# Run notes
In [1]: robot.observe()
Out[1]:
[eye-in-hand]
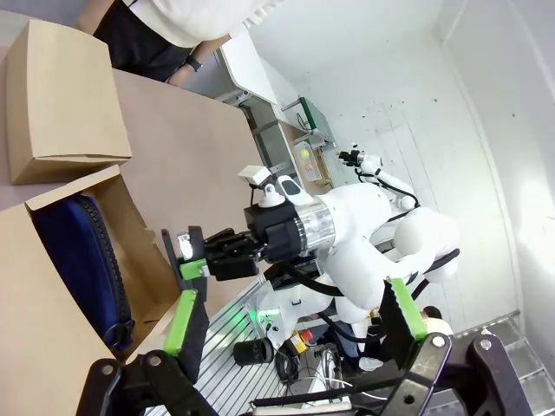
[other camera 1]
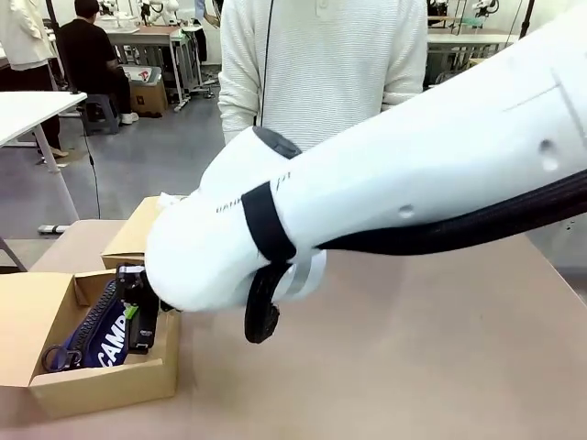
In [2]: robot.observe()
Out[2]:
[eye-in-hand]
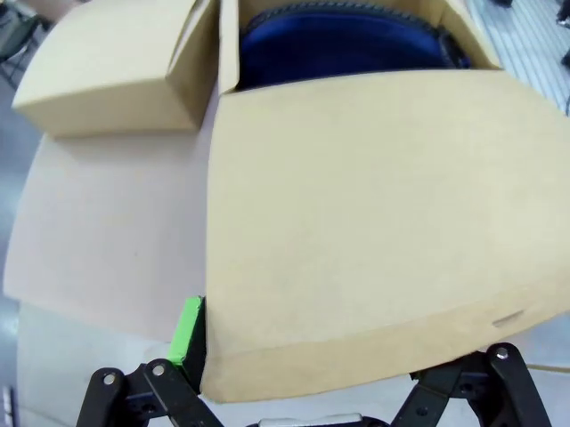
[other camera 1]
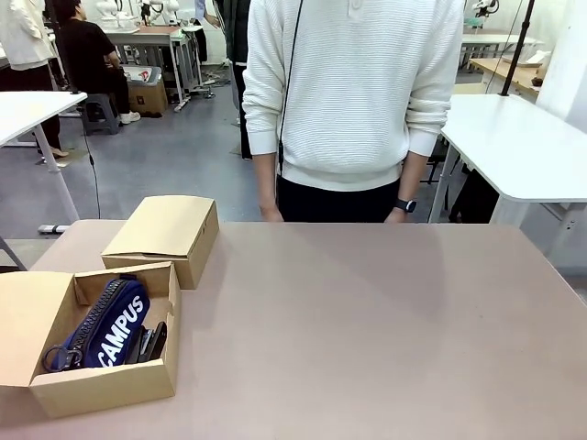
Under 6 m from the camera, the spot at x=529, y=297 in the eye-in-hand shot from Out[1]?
yes
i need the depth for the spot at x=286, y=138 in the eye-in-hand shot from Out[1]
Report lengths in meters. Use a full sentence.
Seen from the camera, the spot at x=286, y=138 in the eye-in-hand shot from Out[1] lies at a depth of 1.92 m.
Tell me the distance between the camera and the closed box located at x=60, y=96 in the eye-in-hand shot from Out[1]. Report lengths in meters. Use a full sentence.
The closed box located at x=60, y=96 in the eye-in-hand shot from Out[1] is at a depth of 0.34 m.
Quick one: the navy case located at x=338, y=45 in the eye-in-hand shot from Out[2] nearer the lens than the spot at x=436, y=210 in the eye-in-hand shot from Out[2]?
no
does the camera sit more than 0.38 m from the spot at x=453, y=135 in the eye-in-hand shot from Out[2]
no
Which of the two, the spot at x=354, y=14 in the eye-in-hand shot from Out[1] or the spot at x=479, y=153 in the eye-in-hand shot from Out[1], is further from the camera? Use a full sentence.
Checking the spot at x=354, y=14 in the eye-in-hand shot from Out[1] against the spot at x=479, y=153 in the eye-in-hand shot from Out[1], the farther from the camera turns out to be the spot at x=479, y=153 in the eye-in-hand shot from Out[1].
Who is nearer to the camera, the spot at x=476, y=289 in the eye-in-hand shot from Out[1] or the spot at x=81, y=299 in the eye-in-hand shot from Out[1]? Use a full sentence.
In the comparison between the spot at x=476, y=289 in the eye-in-hand shot from Out[1] and the spot at x=81, y=299 in the eye-in-hand shot from Out[1], the closer to the camera is the spot at x=81, y=299 in the eye-in-hand shot from Out[1].
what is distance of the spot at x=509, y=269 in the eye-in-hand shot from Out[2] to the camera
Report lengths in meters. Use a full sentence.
The distance between the lens and the spot at x=509, y=269 in the eye-in-hand shot from Out[2] is 0.13 m.
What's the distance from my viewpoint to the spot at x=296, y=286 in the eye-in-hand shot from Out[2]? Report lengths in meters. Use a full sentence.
The camera depth at the spot at x=296, y=286 in the eye-in-hand shot from Out[2] is 0.14 m.
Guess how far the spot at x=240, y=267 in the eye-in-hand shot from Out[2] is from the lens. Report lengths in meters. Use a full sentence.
Measured from the camera, the spot at x=240, y=267 in the eye-in-hand shot from Out[2] is 0.15 m away.
